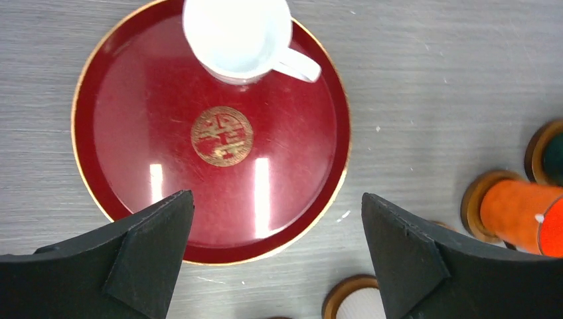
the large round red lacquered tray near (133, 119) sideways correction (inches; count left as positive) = 6.4
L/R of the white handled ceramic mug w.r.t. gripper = left
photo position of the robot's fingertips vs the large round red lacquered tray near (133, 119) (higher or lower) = lower
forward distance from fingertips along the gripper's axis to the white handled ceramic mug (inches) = 6.4
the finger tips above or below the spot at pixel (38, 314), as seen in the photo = above
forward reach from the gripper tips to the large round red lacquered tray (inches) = 6.2
